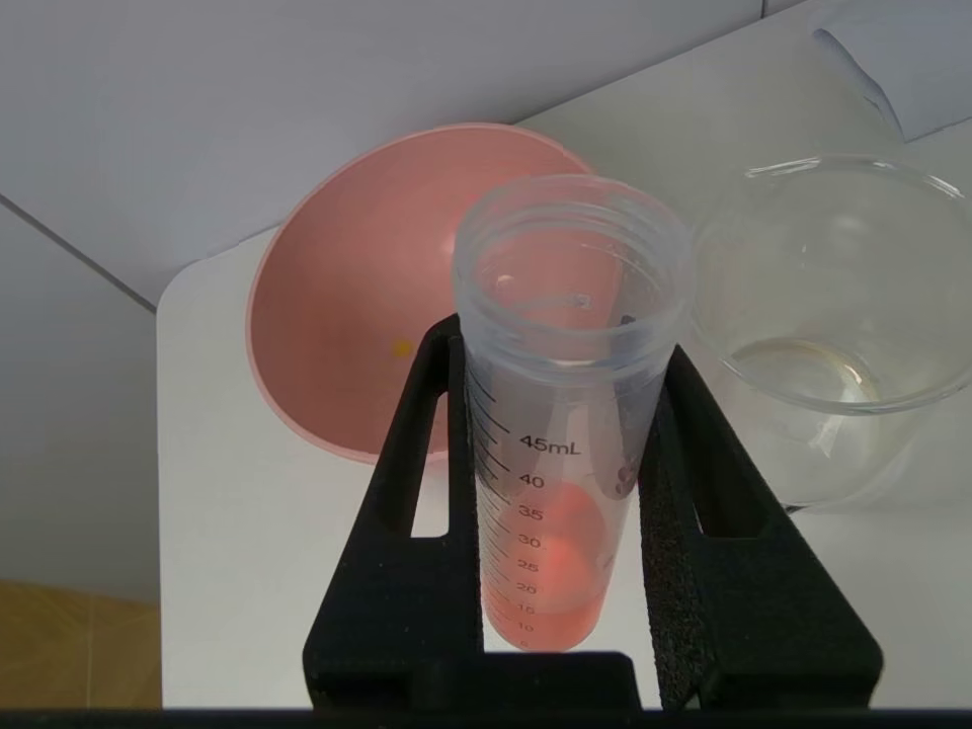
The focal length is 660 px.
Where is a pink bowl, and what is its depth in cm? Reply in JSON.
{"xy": [351, 292], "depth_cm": 30.4}
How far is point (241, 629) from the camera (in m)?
0.287
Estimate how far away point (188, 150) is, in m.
0.328
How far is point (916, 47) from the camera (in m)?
0.318
